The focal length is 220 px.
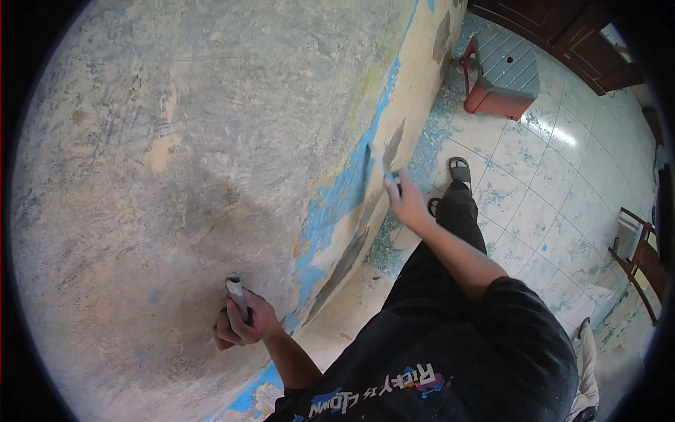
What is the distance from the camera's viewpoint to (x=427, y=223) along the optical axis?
405 millimetres

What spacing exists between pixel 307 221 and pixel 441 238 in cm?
25.6

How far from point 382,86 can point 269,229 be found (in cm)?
33.3

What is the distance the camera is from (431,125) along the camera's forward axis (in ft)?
3.597

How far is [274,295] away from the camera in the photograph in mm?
420

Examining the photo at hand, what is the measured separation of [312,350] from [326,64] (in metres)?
1.066

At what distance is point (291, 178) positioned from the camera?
276 millimetres

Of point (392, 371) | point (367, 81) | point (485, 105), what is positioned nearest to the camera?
point (392, 371)

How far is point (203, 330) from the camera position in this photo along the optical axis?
0.788 ft

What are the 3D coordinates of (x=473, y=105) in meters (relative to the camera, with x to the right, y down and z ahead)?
(0.681, -0.593, 0.860)

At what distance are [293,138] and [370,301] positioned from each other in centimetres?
123.0

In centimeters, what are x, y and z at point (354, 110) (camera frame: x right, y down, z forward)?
(2.0, -17.7, 32.2)

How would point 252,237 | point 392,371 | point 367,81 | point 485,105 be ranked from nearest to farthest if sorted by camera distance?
point 392,371 < point 252,237 < point 367,81 < point 485,105

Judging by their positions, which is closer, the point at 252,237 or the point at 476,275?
the point at 252,237

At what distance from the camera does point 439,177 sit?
1.182 m

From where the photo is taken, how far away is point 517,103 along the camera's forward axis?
0.624 metres

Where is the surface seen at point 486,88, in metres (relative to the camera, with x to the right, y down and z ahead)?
(0.571, -0.517, 0.599)

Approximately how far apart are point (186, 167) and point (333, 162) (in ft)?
0.835

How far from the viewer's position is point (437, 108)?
104.4 cm

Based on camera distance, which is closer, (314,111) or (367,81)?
(314,111)

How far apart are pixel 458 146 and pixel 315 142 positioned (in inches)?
43.65

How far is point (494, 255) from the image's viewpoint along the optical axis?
44.98 inches

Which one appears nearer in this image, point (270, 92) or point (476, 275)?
point (270, 92)
